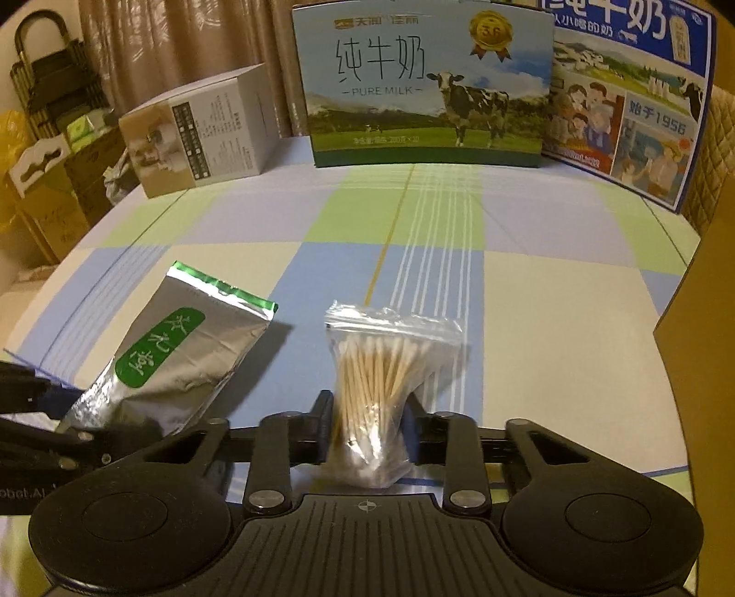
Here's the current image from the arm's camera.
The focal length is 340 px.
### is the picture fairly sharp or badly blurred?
fairly sharp

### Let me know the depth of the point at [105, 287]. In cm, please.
27cm

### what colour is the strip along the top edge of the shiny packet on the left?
the strip along its top edge is green.

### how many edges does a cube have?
a cube has 12 edges.

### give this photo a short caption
gripper reaching for a bag of cotton swabs

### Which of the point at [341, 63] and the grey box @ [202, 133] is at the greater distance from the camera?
the grey box @ [202, 133]

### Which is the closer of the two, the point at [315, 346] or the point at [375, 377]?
the point at [375, 377]

